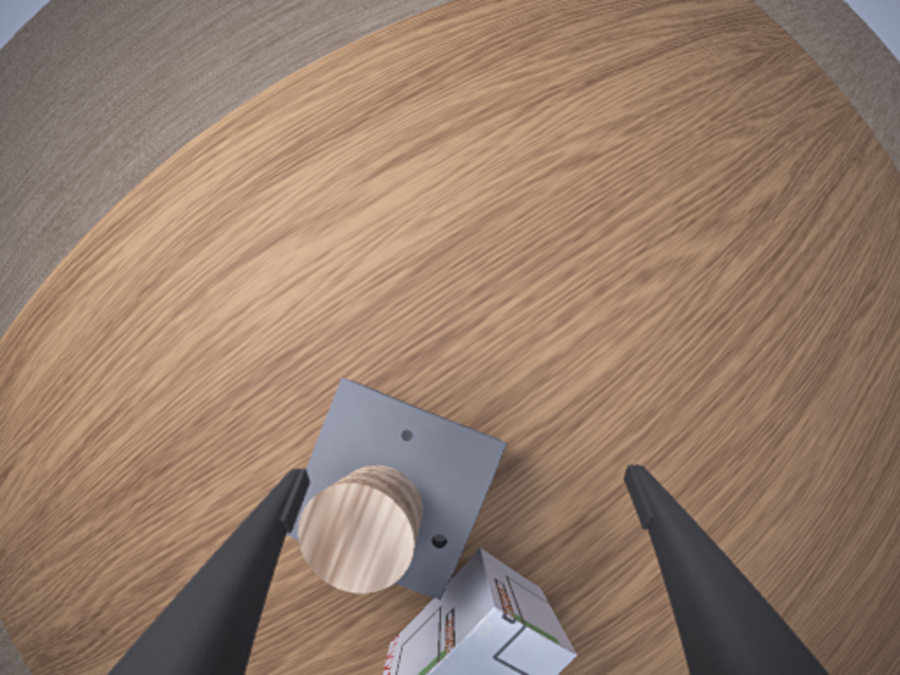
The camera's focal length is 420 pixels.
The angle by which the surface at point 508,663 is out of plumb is 90 deg.
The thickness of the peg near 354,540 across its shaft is 0.042 m.
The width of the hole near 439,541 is 0.007 m.
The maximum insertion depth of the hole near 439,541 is 0.011 m.
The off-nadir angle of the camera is 10 deg.
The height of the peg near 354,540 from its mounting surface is 0.052 m.
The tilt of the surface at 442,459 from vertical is 90 deg.
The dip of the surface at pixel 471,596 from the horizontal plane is 90 deg.
